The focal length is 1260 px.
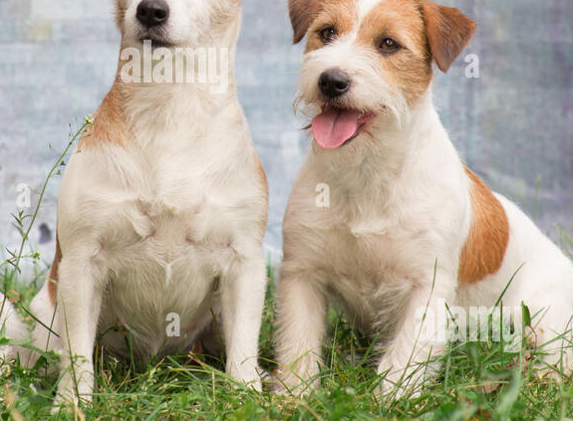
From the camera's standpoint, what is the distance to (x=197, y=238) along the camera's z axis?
4.19 metres

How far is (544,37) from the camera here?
53.3ft

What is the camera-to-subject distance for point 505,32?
15661 millimetres

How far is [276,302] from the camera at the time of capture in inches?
183

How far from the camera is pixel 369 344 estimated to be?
500 centimetres

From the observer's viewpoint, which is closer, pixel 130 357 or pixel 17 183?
pixel 130 357

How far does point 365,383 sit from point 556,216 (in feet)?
40.9

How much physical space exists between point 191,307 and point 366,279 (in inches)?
24.1

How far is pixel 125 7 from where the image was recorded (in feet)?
13.8

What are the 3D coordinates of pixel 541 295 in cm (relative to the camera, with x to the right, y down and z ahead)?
(94, 31, 483)

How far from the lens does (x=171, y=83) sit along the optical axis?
418 centimetres

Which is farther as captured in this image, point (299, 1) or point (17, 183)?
point (17, 183)

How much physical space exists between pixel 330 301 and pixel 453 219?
22.5 inches

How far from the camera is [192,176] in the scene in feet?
13.7

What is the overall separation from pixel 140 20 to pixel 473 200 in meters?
1.46

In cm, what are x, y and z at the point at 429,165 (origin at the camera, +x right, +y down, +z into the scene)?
(49, -16, 443)

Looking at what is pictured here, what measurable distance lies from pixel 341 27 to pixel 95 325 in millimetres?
1319

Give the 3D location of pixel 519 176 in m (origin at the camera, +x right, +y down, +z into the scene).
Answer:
(2.82, -0.42, 15.68)

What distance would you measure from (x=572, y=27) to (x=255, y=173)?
13022mm

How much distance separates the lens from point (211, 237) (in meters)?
4.21
